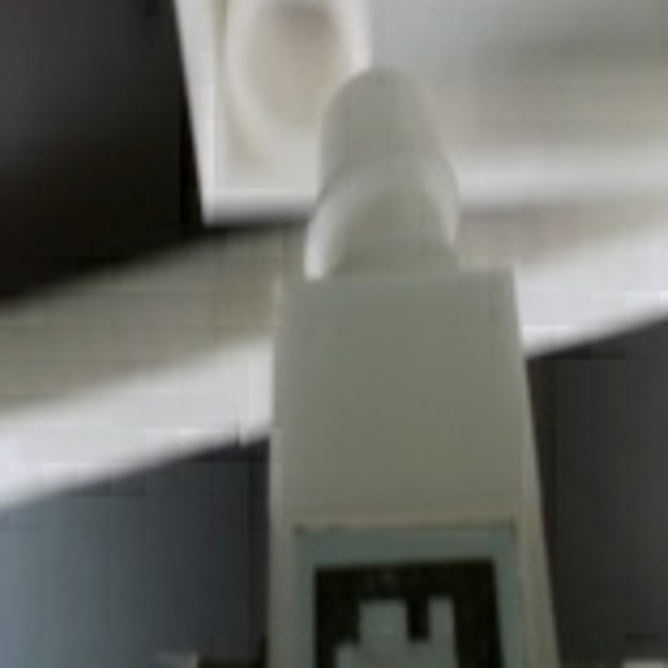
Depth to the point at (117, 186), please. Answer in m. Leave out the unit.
0.207
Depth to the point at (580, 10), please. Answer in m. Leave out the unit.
0.182
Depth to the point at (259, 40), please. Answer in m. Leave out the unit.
0.183
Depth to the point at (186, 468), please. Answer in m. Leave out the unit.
0.267
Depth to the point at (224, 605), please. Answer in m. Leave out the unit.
0.310
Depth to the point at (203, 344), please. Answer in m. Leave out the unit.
0.196
